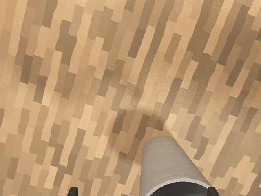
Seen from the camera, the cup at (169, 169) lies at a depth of eight inches.
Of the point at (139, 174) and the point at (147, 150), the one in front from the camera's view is the point at (147, 150).
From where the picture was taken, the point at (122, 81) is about eleven inches away.
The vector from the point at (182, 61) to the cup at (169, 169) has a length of five inches.
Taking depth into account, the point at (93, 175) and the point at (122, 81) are six inches apart.
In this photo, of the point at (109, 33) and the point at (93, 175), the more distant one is the point at (93, 175).
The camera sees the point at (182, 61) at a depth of ten inches.
